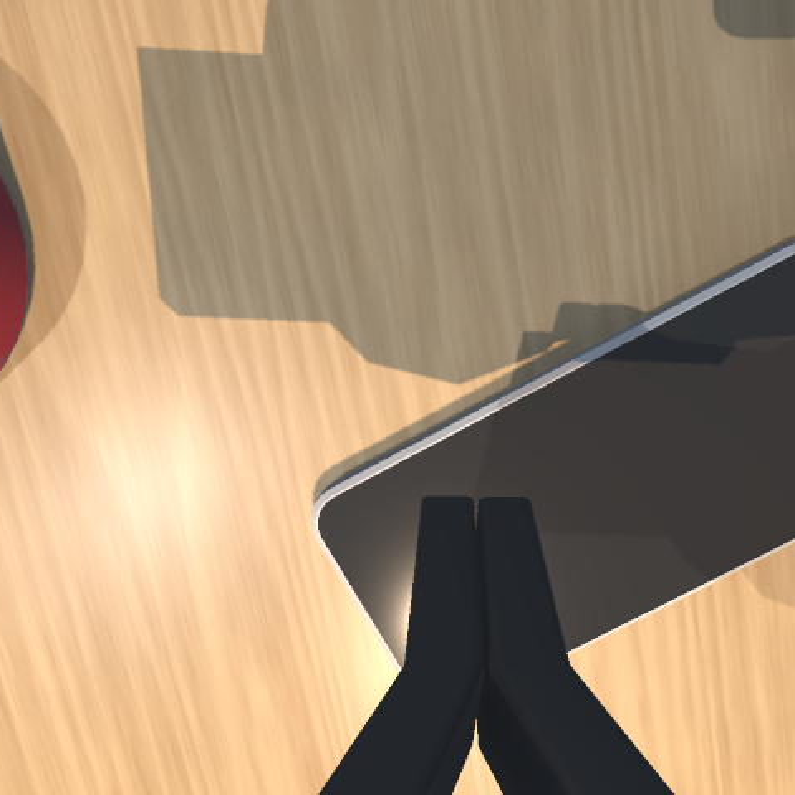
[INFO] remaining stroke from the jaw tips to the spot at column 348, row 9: 108 mm
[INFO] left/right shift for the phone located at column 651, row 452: 48 mm right
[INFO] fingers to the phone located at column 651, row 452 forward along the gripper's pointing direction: 51 mm
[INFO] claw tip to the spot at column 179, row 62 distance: 130 mm
